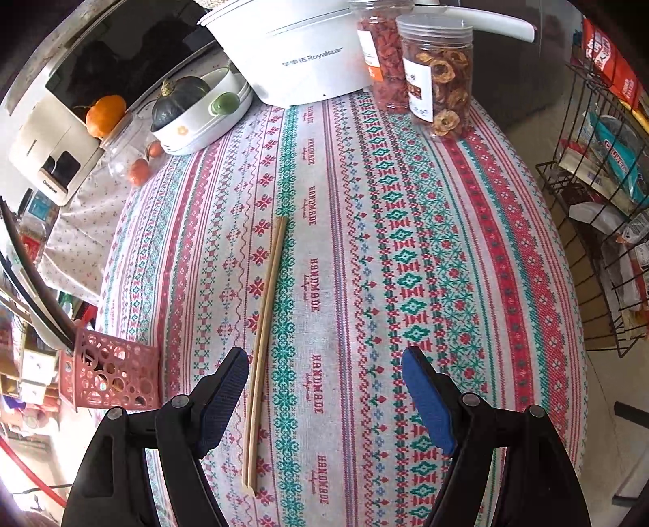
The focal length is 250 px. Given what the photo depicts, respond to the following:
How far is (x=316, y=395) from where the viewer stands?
154mm

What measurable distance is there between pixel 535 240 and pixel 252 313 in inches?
8.92

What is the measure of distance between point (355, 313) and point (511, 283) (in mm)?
110

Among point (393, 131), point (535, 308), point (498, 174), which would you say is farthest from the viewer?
point (393, 131)

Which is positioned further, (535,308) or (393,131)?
(393,131)

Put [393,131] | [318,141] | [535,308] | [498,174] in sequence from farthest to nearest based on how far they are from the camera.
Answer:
[318,141], [393,131], [498,174], [535,308]

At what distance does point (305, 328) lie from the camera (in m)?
0.173

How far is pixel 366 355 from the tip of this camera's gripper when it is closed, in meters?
0.035

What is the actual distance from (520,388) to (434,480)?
0.078m

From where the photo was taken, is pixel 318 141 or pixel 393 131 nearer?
pixel 393 131

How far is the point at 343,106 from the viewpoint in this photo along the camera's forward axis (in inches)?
9.38

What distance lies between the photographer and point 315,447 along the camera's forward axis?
0.142m

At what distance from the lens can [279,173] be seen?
22.9 centimetres

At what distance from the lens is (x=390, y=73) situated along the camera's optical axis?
0.165m

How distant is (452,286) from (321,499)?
0.565 feet

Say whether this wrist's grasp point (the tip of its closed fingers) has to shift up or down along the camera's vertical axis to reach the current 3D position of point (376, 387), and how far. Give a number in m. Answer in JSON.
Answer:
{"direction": "down", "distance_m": 0.028}

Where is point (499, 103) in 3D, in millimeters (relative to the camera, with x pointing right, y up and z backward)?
(414, 436, -368)

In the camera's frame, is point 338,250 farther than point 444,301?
Yes

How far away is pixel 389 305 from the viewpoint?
0.524 feet

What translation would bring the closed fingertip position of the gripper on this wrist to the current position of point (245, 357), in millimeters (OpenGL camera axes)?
(-40, 1, 16)

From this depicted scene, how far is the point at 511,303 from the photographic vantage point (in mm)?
131

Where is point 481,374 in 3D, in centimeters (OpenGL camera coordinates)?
(9.5, -5.5, -12.6)

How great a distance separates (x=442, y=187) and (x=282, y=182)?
0.144 metres

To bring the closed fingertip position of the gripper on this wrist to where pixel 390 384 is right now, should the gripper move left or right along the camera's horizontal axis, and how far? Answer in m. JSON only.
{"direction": "right", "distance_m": 0.039}

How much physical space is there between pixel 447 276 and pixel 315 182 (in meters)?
0.138

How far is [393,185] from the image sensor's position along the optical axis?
188mm

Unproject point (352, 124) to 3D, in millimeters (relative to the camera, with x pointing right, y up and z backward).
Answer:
(28, 169, -223)
